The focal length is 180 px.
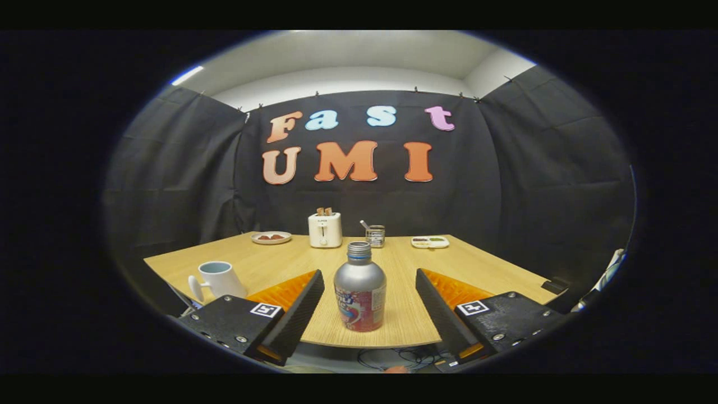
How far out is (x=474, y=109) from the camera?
869 mm

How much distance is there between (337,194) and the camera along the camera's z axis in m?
0.990

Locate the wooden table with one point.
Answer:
(493, 269)

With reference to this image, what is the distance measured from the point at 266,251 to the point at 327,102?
1.116 meters

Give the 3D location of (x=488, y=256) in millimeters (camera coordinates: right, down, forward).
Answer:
(426, 204, 487)

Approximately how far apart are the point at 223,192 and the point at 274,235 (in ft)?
2.100

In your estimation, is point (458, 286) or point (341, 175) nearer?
point (458, 286)

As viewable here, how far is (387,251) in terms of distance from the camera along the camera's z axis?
2.199ft

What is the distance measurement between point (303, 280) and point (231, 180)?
1360mm

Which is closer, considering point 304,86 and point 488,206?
point 488,206

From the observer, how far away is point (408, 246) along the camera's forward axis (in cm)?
71.1

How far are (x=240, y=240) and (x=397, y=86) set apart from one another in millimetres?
1754

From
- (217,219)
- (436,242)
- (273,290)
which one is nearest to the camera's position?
(273,290)

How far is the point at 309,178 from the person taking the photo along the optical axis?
3.348ft

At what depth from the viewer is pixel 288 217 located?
3.391ft

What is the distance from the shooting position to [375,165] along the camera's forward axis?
964 mm

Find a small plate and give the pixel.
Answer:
(271,238)

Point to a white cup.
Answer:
[217, 278]

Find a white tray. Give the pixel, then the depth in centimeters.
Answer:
[430, 242], 69.5 centimeters

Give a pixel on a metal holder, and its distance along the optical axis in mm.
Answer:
(376, 235), 719 mm

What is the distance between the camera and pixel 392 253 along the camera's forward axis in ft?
2.075

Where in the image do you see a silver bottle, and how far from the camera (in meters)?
(359, 287), 0.203 meters

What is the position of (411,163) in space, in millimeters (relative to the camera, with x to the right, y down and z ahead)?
(255, -260, 934)
